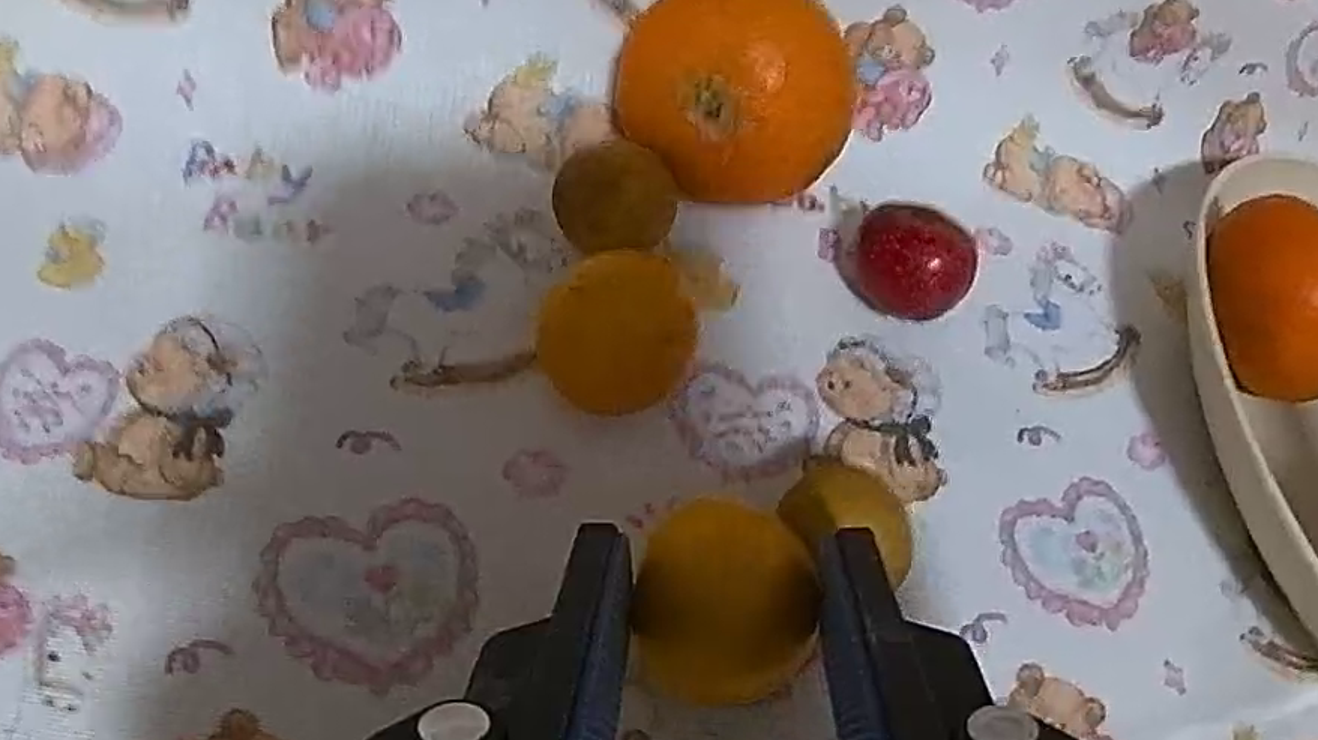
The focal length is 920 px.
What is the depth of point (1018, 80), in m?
0.23
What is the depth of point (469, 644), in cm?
13.2
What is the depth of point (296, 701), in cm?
11.9
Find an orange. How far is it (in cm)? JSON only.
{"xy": [739, 87], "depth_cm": 17.5}
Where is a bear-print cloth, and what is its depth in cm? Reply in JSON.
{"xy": [47, 128], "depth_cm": 16.7}
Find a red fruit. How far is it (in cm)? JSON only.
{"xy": [914, 257], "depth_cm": 18.2}
